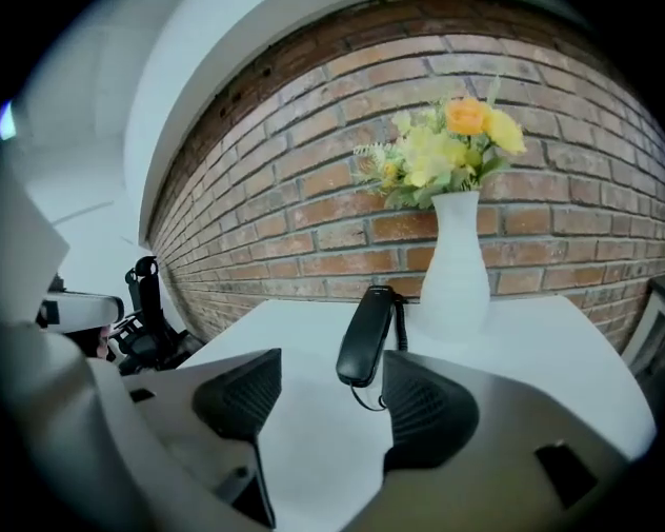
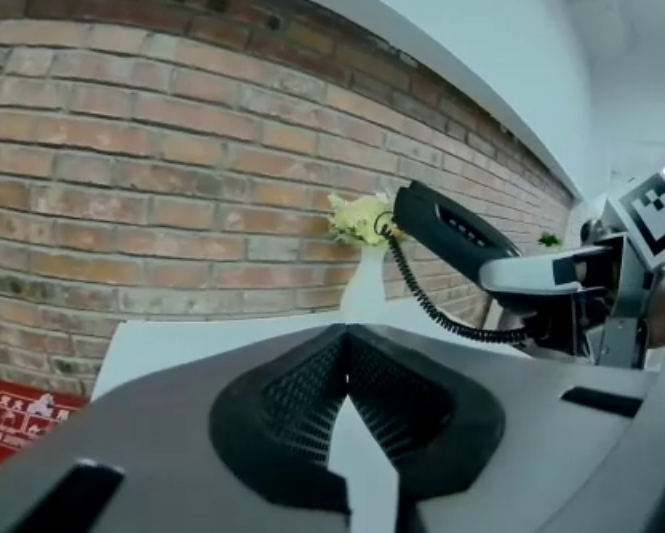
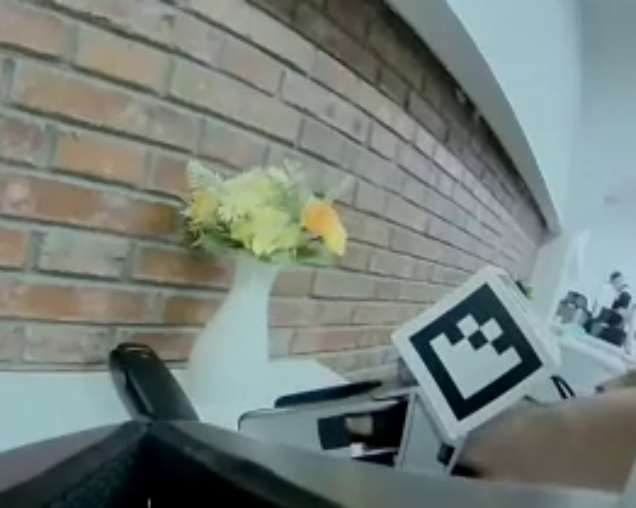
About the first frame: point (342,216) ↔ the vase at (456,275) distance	21.9cm
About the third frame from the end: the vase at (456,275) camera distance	16.6cm
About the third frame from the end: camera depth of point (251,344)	29.8cm
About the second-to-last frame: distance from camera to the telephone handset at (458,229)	22.0cm
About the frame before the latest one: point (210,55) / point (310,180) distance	31.2cm
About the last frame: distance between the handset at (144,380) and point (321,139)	46.0cm
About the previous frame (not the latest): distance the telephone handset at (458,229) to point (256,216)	36.2cm
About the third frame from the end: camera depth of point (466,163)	10.3cm
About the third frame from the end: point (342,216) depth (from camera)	30.2cm
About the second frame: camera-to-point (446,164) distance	66.1cm
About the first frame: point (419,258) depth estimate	26.9cm
